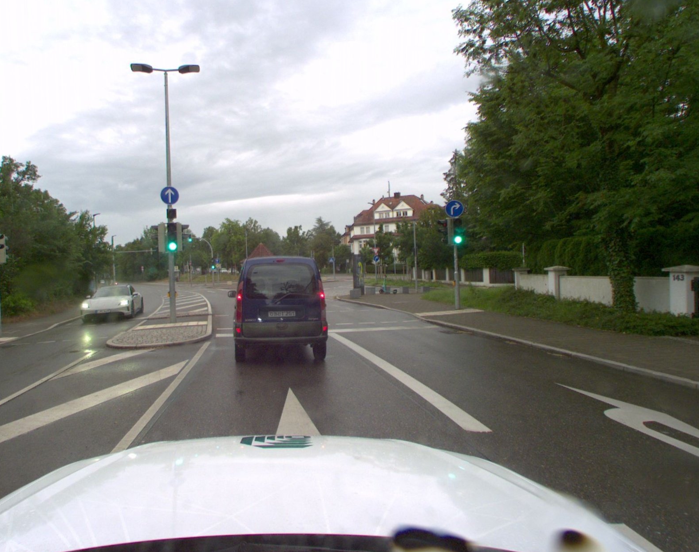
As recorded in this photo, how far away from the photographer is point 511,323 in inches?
460

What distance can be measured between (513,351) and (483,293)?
11400 mm

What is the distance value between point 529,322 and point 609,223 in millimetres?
2978

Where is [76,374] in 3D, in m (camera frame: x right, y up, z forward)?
(-4.57, -1.63, 6.47)

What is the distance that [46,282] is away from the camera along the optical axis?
66.9ft

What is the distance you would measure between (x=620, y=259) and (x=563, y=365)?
4.33 meters

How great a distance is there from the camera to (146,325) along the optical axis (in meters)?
12.7

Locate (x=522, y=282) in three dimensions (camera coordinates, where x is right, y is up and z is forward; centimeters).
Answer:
(572, -20, 1627)

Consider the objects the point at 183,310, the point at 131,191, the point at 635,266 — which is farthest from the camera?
the point at 183,310

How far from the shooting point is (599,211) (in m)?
10.2

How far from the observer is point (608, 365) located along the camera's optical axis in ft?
24.5

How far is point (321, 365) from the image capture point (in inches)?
279

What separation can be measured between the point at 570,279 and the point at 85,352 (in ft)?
41.7

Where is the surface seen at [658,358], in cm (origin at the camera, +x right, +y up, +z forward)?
(451, -121, 749)

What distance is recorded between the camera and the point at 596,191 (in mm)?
10730

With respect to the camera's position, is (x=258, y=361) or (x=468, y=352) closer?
(x=258, y=361)

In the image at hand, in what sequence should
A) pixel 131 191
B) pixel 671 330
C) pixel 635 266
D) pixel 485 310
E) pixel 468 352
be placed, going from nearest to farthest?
pixel 468 352 < pixel 671 330 < pixel 635 266 < pixel 131 191 < pixel 485 310

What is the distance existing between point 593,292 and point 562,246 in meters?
2.16

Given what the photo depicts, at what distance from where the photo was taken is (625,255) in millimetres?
10597

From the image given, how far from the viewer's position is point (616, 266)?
10.6 meters

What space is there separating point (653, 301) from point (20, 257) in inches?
891

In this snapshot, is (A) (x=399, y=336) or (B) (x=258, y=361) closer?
(B) (x=258, y=361)

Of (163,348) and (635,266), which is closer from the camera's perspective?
(163,348)
